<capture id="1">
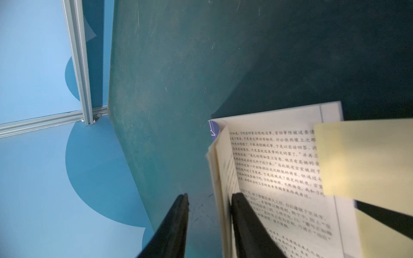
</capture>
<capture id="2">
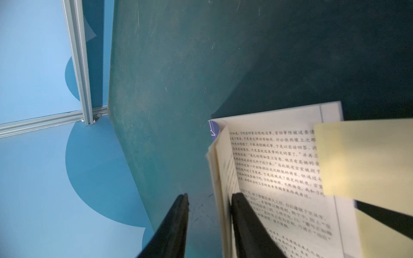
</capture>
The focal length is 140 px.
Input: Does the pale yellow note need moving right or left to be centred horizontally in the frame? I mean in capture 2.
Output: left
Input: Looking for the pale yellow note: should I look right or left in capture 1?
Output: right
